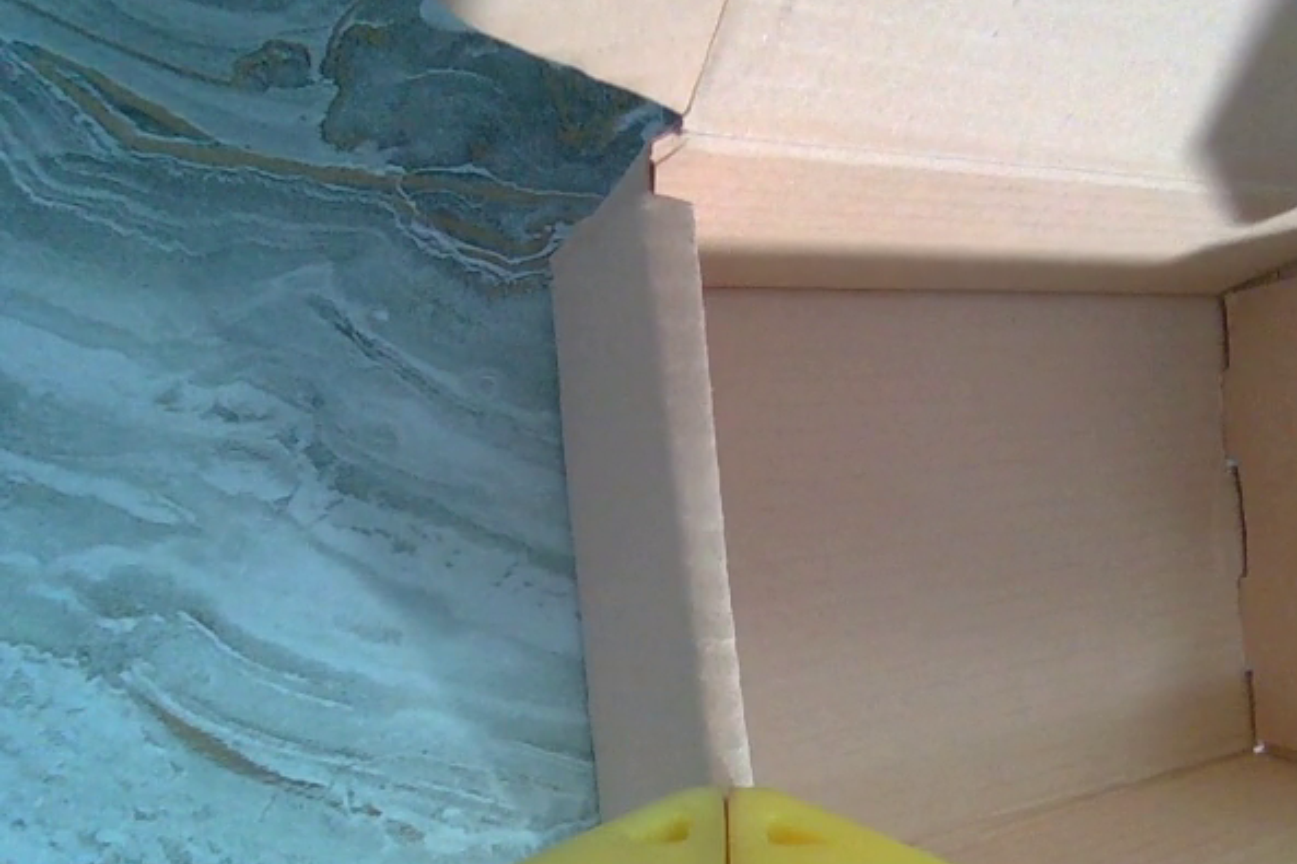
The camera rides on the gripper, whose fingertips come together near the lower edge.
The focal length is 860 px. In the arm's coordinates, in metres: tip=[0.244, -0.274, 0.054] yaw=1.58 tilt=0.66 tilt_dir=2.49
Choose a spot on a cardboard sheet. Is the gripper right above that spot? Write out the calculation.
Cardboard sheet: at (985, 506)
Where the gripper would land: (633, 780)
Error right in the picture ≈ 0.069 m
Error up in the picture ≈ 0.040 m
Picture right, in the arm's axes = (cos(yaw), sin(yaw)) = (cos(1.58), sin(1.58)) = (-0.009, 1.000)
Picture up, in the arm's axes = (-sin(yaw), cos(yaw)) = (-1.000, -0.009)
Move = error right × picture right + error up × picture up = 0.069 × (-0.009, 1.000) + 0.040 × (-1.000, -0.009) = (-0.041, 0.069) m
Goal = tip + move = (0.244, -0.274) + (-0.041, 0.069) = (0.203, -0.205) m
Distance to move = √((-0.041)² + 0.069²) = 0.080 m
Lined up (within 0.02 m)? 0.080 ≥ 0.02, so no
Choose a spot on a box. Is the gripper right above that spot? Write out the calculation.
Box: at (978, 340)
Where the gripper would land: (633, 780)
Error right in the picture ≈ 0.068 m
Error up in the picture ≈ 0.070 m
Picture right, in the arm's axes = (cos(yaw), sin(yaw)) = (cos(1.58), sin(1.58)) = (-0.009, 1.000)
Picture up, in the arm's axes = (-sin(yaw), cos(yaw)) = (-1.000, -0.009)
Move = error right × picture right + error up × picture up = 0.068 × (-0.009, 1.000) + 0.070 × (-1.000, -0.009) = (-0.071, 0.067) m
Goal = tip + move = (0.244, -0.274) + (-0.071, 0.067) = (0.173, -0.207) m
Distance to move = √((-0.071)² + 0.067²) = 0.098 m
Lined up (within 0.02 m)? 0.098 ≥ 0.02, so no
